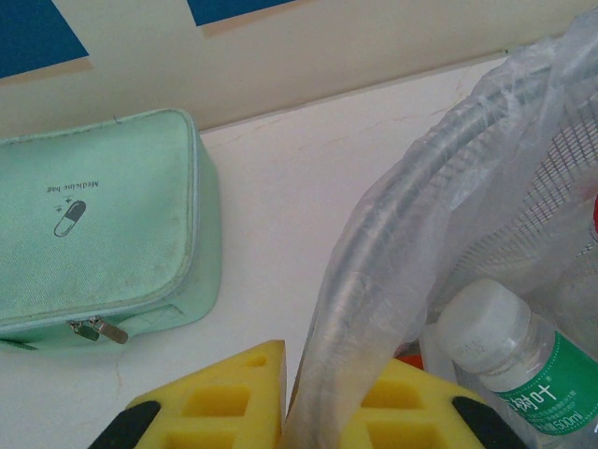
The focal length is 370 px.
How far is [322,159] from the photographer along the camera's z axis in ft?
1.494

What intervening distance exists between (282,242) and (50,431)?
0.924 ft

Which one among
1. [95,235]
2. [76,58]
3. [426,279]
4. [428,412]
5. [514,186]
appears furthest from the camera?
[76,58]

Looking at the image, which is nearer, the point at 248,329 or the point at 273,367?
the point at 273,367

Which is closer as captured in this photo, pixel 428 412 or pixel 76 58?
pixel 428 412

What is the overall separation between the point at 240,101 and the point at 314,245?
9.44 inches

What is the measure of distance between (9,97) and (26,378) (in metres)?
0.314

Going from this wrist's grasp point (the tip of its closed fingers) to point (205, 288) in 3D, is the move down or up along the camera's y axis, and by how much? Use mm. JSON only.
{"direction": "down", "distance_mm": 27}

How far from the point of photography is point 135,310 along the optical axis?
304 millimetres

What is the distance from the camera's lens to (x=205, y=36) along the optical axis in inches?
16.52

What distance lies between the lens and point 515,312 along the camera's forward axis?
152 mm

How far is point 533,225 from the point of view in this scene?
161 mm

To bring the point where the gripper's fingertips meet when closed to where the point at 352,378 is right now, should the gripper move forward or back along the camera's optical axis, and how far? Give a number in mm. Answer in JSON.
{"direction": "back", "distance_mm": 24}

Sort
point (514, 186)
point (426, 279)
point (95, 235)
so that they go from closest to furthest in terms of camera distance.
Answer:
point (426, 279)
point (514, 186)
point (95, 235)

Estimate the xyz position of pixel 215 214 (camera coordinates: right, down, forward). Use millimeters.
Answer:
(-93, -10, 406)

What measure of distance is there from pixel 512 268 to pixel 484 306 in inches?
1.51

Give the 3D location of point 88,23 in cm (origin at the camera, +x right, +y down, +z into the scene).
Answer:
(-22.0, -20.8, 37.9)

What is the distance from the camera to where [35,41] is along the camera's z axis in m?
0.381

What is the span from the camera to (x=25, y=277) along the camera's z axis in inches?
12.74

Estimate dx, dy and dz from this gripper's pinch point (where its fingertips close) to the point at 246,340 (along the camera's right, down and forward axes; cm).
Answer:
(-5.4, 7.9, 26.5)

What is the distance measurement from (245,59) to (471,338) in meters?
0.419

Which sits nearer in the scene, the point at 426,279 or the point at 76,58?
the point at 426,279

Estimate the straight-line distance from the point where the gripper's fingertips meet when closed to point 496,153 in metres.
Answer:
0.076

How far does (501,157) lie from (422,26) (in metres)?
0.454

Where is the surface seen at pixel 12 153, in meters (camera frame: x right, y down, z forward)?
(-0.311, -0.076, 0.394)

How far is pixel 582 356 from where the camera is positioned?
0.152 meters

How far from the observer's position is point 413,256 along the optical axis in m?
0.085
